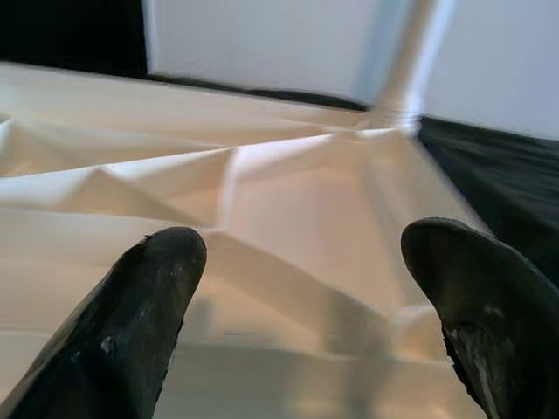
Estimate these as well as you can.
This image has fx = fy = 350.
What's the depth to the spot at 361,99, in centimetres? Approximately 48.5 cm.
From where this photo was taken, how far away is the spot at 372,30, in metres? About 0.449 m from the camera.
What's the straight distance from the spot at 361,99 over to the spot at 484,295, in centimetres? Just about 45.3 cm.
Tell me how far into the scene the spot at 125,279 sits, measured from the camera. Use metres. 0.067 m.
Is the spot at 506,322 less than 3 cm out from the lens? No
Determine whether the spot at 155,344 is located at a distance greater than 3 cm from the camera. Yes
